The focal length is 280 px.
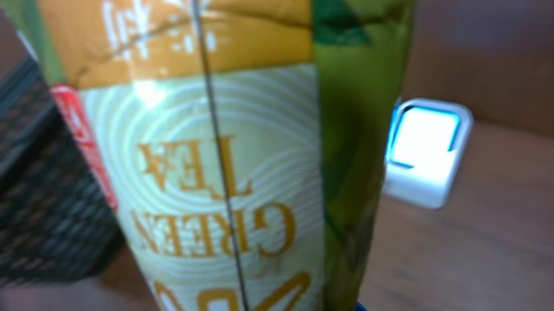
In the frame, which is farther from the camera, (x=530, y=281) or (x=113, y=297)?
(x=113, y=297)

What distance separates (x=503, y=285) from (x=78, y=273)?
68.8 centimetres

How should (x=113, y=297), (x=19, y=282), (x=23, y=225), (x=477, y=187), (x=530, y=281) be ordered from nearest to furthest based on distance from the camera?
(x=530, y=281) < (x=477, y=187) < (x=23, y=225) < (x=19, y=282) < (x=113, y=297)

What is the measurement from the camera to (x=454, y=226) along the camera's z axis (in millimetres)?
368

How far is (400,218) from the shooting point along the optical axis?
401 millimetres

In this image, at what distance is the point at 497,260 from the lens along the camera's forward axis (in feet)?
1.092

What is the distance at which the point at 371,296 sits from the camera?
368 millimetres

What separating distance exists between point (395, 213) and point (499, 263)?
5.01 inches

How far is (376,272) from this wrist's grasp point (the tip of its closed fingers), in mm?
342

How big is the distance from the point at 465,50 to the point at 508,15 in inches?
2.58

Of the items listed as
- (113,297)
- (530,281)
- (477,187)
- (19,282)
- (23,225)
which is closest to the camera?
(530,281)

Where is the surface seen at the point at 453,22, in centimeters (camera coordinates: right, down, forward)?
(22.0, -16.3, 34.3)

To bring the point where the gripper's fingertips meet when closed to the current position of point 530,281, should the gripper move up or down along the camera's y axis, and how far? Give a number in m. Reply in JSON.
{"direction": "down", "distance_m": 0.108}

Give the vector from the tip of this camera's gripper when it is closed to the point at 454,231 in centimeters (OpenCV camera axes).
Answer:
(23.7, 6.6, 27.0)

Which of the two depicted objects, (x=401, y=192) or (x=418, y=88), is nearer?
(x=401, y=192)

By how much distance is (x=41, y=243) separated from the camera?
0.457m

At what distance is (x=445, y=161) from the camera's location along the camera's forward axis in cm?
34.7

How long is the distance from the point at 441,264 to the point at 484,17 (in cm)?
30.0

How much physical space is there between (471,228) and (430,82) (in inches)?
8.93

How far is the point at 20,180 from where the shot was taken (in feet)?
1.339

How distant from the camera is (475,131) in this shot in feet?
1.355

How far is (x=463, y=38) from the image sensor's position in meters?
0.352

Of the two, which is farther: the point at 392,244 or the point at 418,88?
the point at 418,88

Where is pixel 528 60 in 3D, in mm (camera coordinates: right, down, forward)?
(299, -110, 328)

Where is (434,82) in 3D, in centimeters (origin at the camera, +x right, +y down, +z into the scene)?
(25.1, -11.3, 43.9)

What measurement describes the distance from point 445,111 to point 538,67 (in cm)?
10.8

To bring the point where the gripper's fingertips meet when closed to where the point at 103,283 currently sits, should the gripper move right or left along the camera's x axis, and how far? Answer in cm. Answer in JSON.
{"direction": "left", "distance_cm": 35.4}
